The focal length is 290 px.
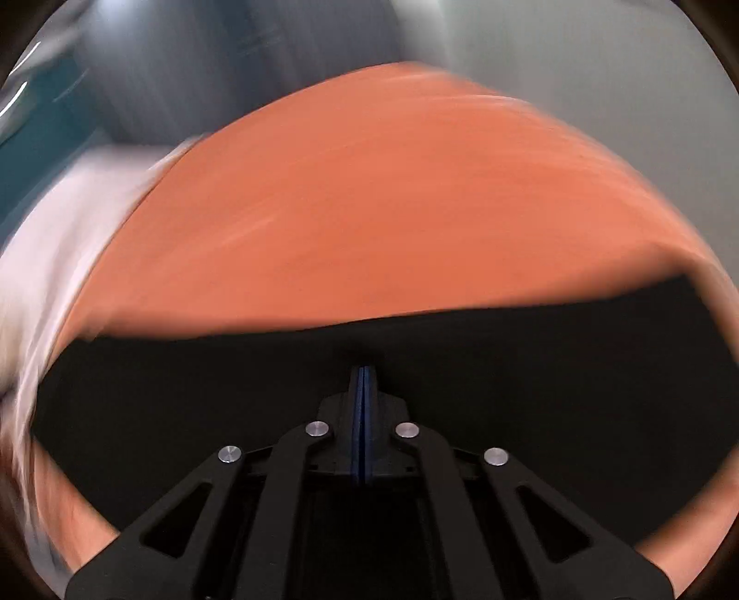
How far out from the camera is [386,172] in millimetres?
273

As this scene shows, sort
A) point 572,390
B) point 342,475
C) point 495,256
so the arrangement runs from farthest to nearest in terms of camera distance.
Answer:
point 495,256, point 572,390, point 342,475

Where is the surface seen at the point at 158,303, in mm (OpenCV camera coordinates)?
(-223, 3, 243)

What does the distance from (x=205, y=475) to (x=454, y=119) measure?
456mm

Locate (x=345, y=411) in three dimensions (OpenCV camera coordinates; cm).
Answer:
(-0.8, 4.0, 9.7)

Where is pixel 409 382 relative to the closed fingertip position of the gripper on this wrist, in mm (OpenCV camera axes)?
(19, 2, 2)

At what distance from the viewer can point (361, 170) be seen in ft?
0.955

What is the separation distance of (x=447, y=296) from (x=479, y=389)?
2.31 inches

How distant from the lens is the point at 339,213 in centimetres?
24.3

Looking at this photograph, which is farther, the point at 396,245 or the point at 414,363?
the point at 396,245

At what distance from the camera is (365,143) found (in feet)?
1.125

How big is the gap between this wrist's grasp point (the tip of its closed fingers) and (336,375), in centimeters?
2.1

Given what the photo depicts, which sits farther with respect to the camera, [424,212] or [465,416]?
[424,212]

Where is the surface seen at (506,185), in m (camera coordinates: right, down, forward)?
(0.121, -0.102, 0.215)

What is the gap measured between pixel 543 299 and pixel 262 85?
6.432 ft

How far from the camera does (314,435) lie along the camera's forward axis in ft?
0.263

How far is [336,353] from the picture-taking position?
150 millimetres

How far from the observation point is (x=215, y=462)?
0.212 feet

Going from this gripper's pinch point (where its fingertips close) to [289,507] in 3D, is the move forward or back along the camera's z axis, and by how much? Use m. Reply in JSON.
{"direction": "back", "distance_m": 0.079}

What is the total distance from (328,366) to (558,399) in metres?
0.118

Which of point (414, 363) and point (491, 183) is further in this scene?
point (491, 183)

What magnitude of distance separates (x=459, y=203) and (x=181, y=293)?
0.270m

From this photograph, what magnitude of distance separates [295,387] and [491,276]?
0.129m

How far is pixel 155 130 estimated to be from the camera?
132.8cm

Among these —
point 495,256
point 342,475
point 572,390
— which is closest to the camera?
point 342,475

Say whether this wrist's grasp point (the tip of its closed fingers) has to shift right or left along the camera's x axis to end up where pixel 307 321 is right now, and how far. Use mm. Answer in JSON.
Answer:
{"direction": "left", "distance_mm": 39}

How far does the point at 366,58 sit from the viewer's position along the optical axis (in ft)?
4.247
